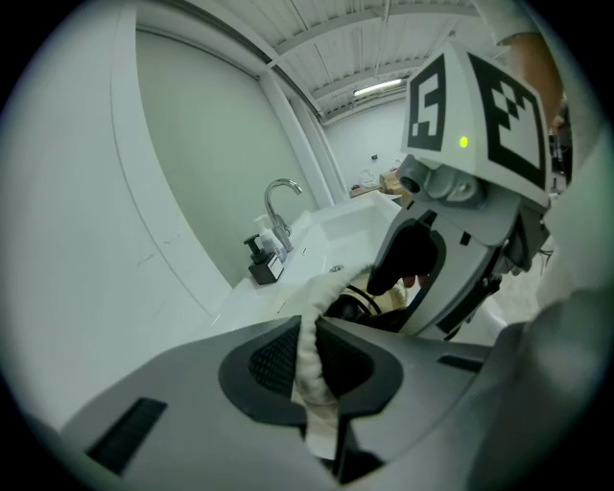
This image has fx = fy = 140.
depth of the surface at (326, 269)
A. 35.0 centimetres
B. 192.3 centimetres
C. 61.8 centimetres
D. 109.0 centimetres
C
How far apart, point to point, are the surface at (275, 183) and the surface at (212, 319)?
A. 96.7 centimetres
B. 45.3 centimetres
B
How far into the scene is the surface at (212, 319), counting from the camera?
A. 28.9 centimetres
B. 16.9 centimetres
A
